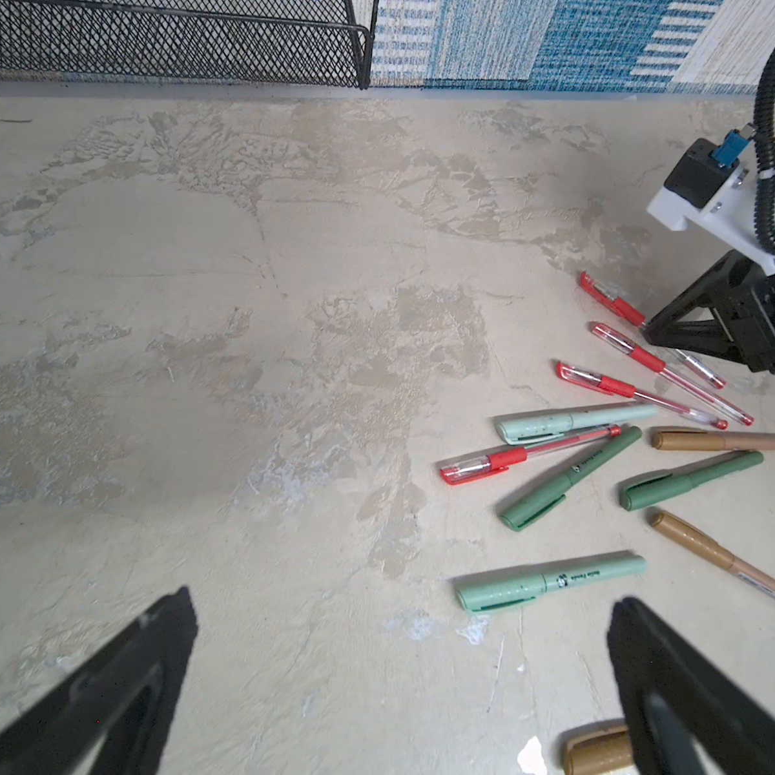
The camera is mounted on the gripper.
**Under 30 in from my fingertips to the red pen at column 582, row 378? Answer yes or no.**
Yes

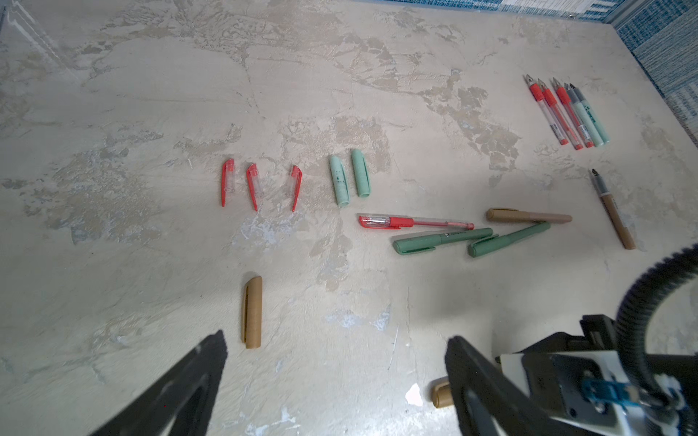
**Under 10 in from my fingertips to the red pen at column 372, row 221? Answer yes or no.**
Yes

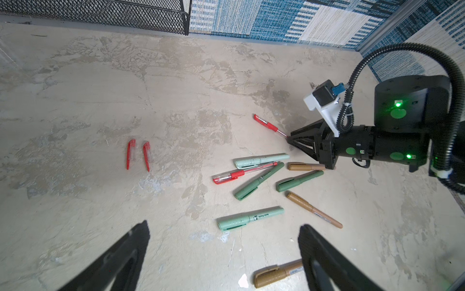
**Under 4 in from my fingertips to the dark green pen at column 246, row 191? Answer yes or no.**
No

